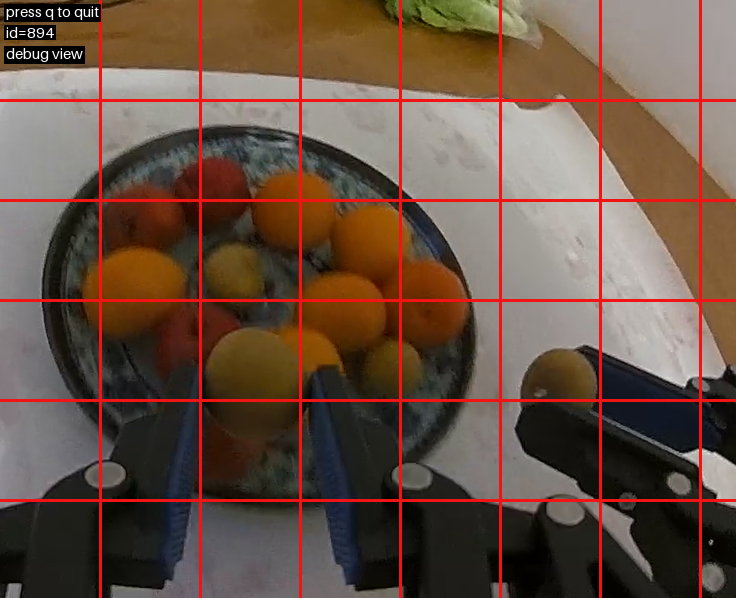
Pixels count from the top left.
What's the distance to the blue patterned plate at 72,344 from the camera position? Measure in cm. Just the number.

15.1

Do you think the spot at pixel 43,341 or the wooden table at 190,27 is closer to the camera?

spot at pixel 43,341

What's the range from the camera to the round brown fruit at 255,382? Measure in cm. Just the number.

11.1

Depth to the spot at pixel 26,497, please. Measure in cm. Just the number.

13.2

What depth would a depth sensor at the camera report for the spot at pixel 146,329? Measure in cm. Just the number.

15.9

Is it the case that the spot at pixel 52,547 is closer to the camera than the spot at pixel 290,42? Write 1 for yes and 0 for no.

1

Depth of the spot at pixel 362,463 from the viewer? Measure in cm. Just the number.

8.8

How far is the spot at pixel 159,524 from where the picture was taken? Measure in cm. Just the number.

7.1

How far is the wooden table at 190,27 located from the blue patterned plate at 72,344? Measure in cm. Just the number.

26.9

